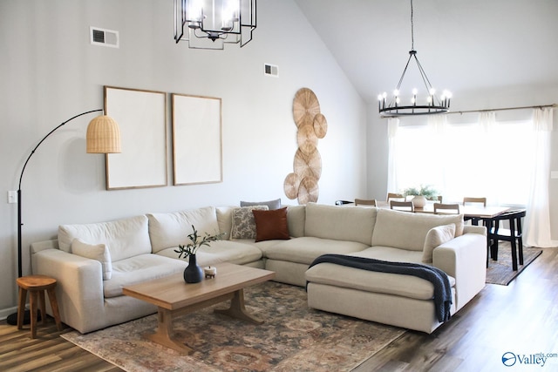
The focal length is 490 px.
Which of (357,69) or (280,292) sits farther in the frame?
(357,69)

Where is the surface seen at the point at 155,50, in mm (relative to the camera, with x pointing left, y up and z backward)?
(1408, 1552, -5570)

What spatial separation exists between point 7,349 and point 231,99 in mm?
3961

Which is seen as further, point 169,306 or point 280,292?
point 280,292

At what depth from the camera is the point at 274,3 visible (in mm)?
7023

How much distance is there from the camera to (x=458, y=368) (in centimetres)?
324

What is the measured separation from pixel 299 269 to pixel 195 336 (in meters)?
1.64

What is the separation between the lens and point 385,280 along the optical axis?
13.1ft

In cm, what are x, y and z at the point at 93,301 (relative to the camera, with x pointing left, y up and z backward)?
(150, -94, -396)

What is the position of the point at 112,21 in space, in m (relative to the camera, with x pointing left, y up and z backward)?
(1.76, 1.74, -5.15)

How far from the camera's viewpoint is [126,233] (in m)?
4.96

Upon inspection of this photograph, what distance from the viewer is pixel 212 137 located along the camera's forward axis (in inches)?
246

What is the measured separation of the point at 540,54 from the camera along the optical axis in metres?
6.71

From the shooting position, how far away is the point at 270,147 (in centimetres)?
714

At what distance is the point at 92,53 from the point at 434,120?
18.6 feet

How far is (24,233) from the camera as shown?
4551 mm

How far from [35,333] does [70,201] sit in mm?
1396

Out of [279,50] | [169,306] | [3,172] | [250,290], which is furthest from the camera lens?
[279,50]

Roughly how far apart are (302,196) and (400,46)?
2.74 m

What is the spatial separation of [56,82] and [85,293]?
2.14 metres

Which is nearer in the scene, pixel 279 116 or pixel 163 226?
pixel 163 226

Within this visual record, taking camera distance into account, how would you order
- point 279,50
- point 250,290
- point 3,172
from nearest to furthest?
point 3,172 → point 250,290 → point 279,50

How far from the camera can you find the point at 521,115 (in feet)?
24.6
